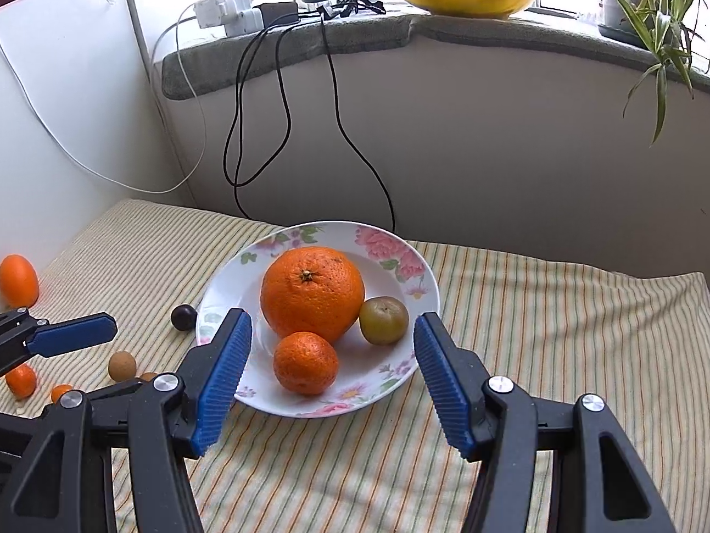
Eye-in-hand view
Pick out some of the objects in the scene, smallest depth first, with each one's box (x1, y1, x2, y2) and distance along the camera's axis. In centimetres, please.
orange fruit: [273, 331, 339, 395], 17.7 cm
green round fruit: [359, 296, 409, 345], 20.8 cm
orange fruit: [260, 246, 365, 343], 20.9 cm
black ball: [171, 304, 197, 332], 26.4 cm
white floral plate: [196, 221, 440, 418], 26.9 cm

